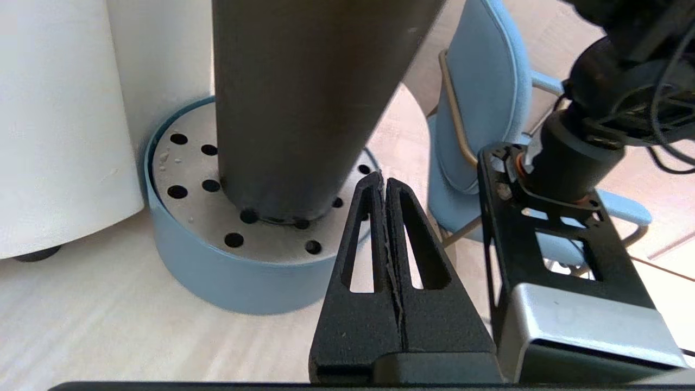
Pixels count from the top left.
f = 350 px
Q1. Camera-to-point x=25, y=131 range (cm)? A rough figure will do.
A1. 12 centimeters

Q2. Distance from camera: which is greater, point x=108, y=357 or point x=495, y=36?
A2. point x=495, y=36

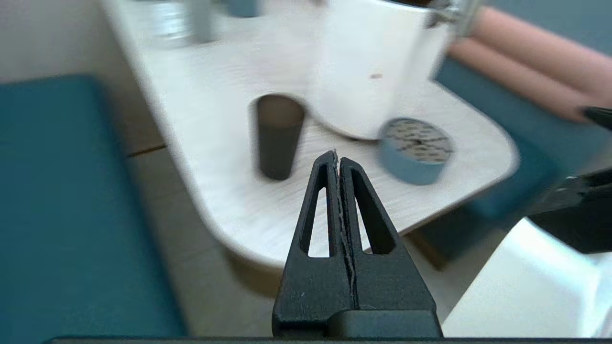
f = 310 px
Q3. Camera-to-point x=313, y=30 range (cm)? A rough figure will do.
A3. 96 centimeters

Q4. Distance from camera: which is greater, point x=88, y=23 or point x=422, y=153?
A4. point x=88, y=23

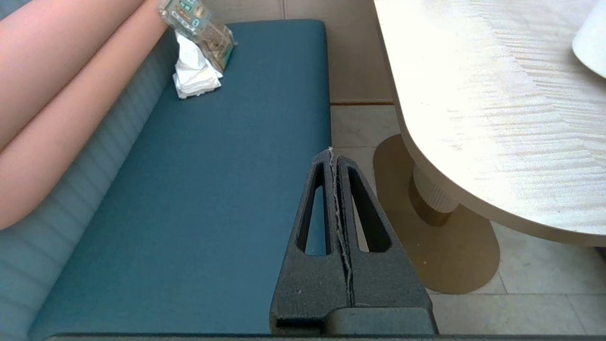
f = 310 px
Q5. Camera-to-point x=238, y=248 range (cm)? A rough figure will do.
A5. 60 centimeters

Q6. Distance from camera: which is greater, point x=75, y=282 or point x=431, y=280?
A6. point x=431, y=280

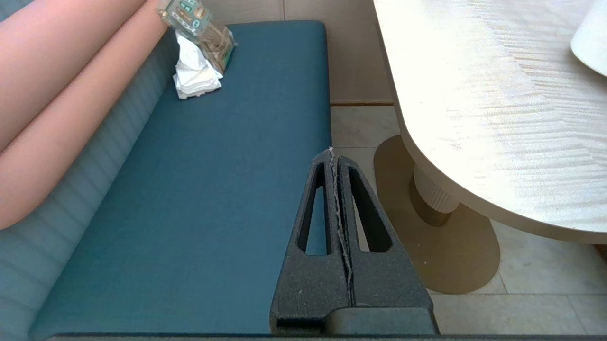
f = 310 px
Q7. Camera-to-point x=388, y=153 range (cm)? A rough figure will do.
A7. 134 centimeters

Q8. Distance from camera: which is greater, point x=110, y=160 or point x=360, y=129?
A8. point x=360, y=129

